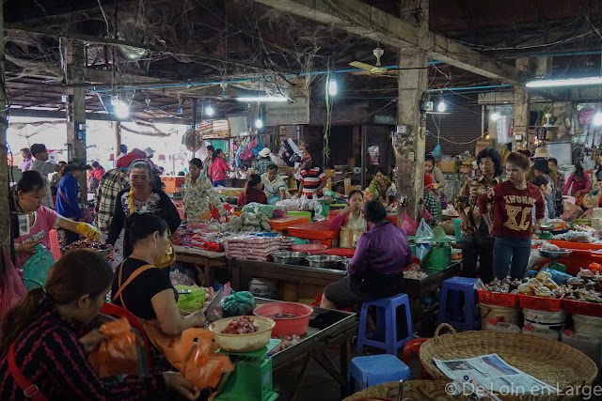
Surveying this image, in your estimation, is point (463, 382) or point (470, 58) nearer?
point (463, 382)

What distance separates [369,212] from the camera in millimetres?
5250

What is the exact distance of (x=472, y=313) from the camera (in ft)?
19.4

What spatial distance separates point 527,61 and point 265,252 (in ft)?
33.3

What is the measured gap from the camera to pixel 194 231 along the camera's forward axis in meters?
7.79

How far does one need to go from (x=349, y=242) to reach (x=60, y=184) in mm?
5536

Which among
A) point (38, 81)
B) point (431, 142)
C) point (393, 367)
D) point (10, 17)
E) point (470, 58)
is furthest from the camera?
point (431, 142)

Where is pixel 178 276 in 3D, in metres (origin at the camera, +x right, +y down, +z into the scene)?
(-1.56, 0.97, 6.35)

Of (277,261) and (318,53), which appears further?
(318,53)

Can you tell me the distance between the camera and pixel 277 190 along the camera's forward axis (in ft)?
35.7

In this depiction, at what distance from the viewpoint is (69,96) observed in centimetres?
1141

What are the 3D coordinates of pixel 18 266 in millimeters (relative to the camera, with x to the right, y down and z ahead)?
(-2352, 548, 4160)

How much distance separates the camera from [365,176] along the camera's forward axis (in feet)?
52.9

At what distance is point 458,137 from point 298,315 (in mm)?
14877

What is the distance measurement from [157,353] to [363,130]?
540 inches

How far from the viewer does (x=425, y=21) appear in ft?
28.3

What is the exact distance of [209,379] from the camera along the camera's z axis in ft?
8.63

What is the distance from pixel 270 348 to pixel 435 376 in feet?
3.60

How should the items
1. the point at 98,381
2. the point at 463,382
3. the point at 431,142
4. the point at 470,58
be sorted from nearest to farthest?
1. the point at 98,381
2. the point at 463,382
3. the point at 470,58
4. the point at 431,142

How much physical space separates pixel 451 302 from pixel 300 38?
5.85 m

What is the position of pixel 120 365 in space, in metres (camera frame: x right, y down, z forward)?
(-0.89, 0.82, 2.47)

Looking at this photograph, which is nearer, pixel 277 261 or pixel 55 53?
pixel 277 261

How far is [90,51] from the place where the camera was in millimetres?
11742
